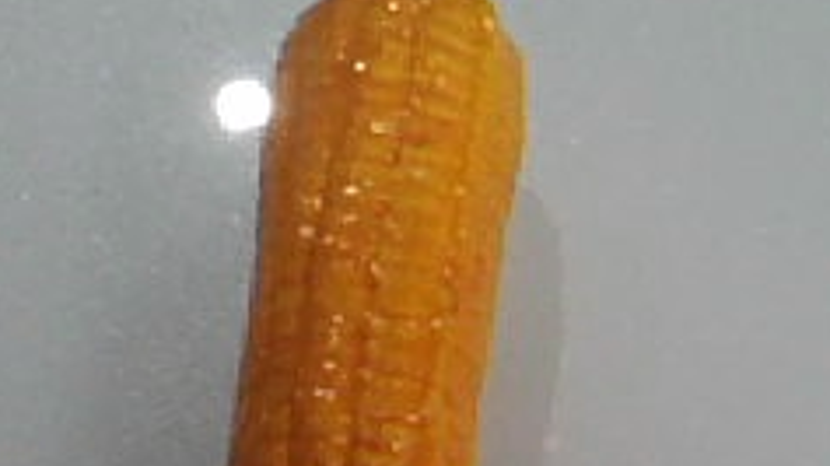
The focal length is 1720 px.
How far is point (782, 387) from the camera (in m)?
0.310
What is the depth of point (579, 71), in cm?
33.4
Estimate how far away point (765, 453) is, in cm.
30.6
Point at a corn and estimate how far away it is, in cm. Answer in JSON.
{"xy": [397, 124], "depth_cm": 28.0}
